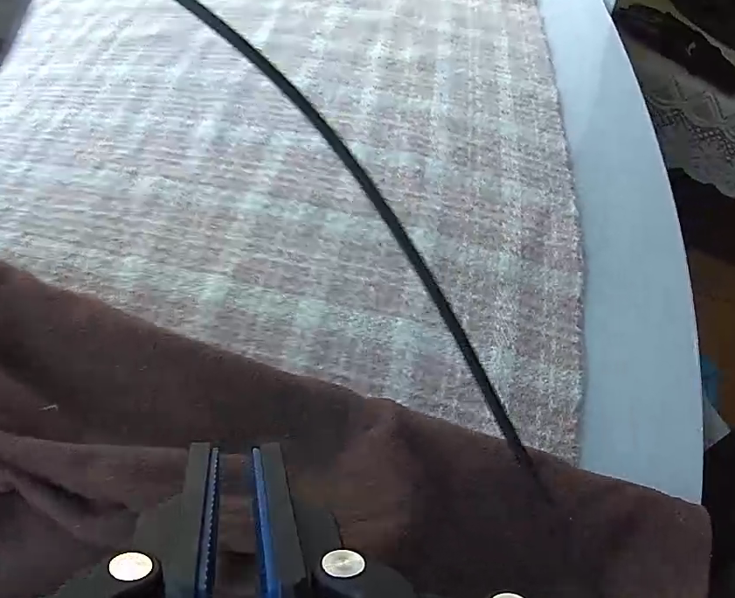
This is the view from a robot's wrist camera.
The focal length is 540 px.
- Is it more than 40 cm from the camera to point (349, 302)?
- nope
